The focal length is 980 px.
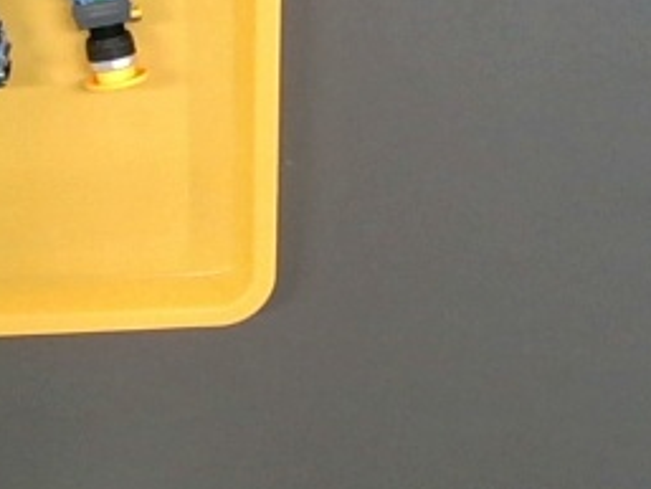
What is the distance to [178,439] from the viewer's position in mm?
721

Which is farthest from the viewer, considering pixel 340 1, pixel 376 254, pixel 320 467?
pixel 320 467

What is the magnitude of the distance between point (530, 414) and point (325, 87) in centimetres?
30.7

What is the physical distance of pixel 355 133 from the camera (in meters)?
0.640

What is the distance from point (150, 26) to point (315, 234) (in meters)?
0.180

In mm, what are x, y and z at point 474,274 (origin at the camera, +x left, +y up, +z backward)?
(-102, -20, -703)

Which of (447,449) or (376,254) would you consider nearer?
(376,254)

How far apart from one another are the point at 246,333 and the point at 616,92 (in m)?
0.294

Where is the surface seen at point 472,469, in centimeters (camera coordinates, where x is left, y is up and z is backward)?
(-10.9, -17.1, -77.9)

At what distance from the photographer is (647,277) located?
0.729m

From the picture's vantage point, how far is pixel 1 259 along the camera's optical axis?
631 mm

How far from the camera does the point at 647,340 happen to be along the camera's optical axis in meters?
0.753

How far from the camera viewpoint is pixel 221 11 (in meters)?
0.588

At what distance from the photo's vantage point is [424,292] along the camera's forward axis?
0.702 meters

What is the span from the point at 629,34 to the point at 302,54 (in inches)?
8.28

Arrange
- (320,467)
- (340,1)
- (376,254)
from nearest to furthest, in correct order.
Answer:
(340,1), (376,254), (320,467)

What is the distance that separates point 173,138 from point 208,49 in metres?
0.062

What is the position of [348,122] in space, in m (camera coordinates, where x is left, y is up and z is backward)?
(-0.013, 0.079, -0.636)

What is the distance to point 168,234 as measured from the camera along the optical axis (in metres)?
0.646

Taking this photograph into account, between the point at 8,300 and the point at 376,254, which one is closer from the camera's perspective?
the point at 8,300

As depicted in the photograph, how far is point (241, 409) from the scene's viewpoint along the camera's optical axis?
71.8cm

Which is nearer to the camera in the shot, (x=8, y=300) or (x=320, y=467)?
(x=8, y=300)

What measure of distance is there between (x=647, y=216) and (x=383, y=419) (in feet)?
0.771
